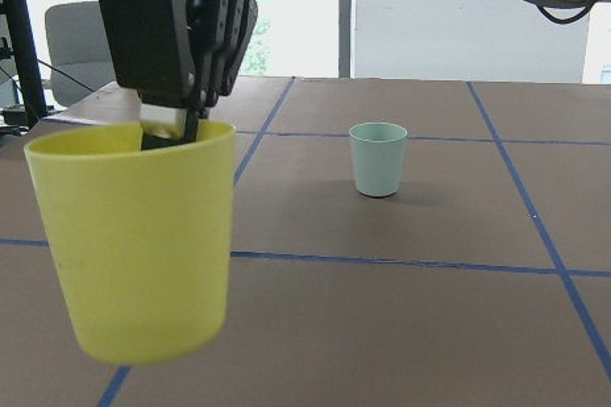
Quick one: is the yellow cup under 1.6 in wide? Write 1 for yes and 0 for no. 0
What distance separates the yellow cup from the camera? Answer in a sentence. The yellow cup sits about 9.7 in away.
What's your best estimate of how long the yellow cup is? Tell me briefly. Somewhere around 4.3 in.
